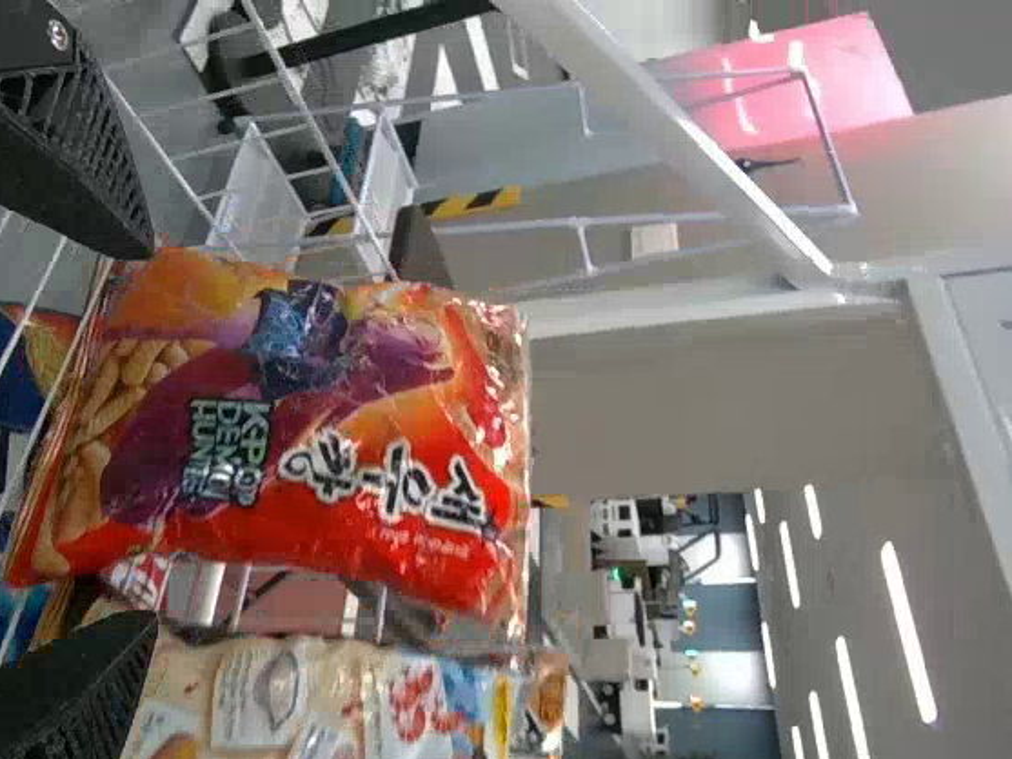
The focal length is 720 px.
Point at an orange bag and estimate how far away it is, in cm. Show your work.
Location: (255, 416)
Endpoints: (57, 414), (527, 448)
Apparent span = sqrt((527 - 57)^2 + (448 - 414)^2) = 471 px
Physical span ≈ 19.5 cm
Depth = focal length * physical span / apparent span = 720 * 19.5 / 471 = 29.8 cm
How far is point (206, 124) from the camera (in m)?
1.973
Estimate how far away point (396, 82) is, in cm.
353.9
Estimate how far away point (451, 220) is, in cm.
215.6
